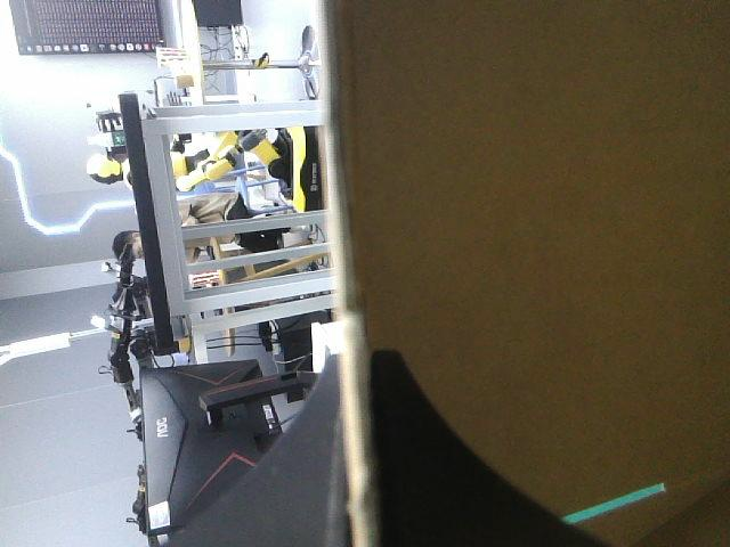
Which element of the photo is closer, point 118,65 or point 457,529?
point 457,529

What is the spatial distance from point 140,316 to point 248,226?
1.744 ft

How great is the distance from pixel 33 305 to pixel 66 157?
3.828 ft

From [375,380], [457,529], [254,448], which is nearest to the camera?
[457,529]

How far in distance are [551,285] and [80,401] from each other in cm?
393.6

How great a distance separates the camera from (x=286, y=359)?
2.066 m

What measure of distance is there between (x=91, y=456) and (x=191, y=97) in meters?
2.061

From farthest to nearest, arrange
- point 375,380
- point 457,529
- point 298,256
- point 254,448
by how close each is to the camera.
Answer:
point 298,256 > point 254,448 > point 375,380 > point 457,529

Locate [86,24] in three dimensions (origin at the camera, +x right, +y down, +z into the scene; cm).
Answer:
(-208.9, -168.6, 434.2)

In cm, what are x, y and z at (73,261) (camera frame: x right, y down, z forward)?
(-232.6, 13.2, 461.4)

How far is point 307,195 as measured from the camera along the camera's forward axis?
301.2 centimetres

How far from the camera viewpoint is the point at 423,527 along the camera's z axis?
0.200 feet

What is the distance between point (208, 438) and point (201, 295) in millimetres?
414

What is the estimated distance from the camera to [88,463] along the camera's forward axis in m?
3.121

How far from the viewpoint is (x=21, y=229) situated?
14.655 feet

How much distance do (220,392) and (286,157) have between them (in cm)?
171.8

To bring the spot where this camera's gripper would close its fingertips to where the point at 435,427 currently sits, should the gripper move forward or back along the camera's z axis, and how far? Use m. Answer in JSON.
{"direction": "back", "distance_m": 0.034}

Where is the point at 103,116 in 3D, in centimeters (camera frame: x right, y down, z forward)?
(-100.3, -50.3, 221.9)

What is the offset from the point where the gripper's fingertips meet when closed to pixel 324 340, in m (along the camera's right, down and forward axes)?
(-0.109, 0.252, 1.558)

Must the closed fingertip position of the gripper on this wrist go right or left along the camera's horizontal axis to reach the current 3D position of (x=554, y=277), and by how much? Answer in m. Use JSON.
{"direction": "right", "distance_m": 0.056}

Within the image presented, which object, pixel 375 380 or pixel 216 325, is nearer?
pixel 375 380

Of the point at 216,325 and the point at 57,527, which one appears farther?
the point at 57,527

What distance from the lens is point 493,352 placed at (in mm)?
165

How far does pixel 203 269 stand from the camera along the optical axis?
2.121m

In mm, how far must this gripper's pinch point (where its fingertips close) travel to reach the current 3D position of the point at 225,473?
1355

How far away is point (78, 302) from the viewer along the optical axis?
436.0 centimetres

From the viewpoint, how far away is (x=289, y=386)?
59.17 inches
